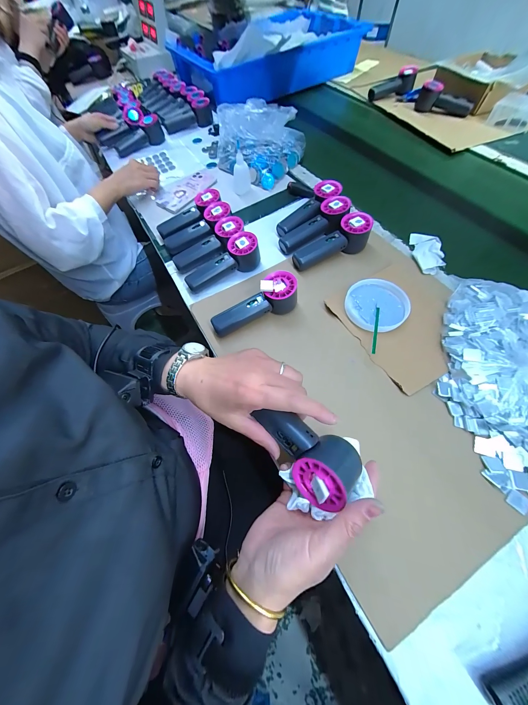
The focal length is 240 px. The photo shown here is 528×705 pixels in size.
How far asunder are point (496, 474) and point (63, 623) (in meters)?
0.44

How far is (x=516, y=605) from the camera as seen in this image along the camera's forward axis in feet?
0.85

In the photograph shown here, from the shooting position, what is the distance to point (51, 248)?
1.649 ft

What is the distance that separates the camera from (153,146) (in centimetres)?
74.9

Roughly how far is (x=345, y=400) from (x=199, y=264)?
1.196 ft

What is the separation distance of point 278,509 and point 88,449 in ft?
0.67

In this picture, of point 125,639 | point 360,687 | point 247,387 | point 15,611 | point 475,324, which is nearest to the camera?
point 15,611

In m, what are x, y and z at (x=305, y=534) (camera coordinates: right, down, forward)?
(0.036, 0.161, 0.217)

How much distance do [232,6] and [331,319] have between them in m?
1.74

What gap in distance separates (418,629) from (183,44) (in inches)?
62.42

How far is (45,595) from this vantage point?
13.1cm

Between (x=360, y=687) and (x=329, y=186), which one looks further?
(x=360, y=687)

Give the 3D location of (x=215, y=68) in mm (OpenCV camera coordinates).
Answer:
(-158, -908, 782)

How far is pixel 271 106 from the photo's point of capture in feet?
2.15

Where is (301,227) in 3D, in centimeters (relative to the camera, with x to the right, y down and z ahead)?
(7.6, -25.0, 49.8)

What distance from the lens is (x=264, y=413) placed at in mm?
274

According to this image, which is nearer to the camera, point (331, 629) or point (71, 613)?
point (71, 613)

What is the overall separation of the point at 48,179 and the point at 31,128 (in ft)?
0.28

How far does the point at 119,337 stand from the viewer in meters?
0.33

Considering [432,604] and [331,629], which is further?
[331,629]

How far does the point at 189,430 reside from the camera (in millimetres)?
381

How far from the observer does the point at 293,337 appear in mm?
415

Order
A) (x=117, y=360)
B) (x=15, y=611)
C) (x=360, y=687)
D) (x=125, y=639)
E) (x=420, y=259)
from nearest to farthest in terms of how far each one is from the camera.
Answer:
(x=15, y=611), (x=125, y=639), (x=117, y=360), (x=420, y=259), (x=360, y=687)
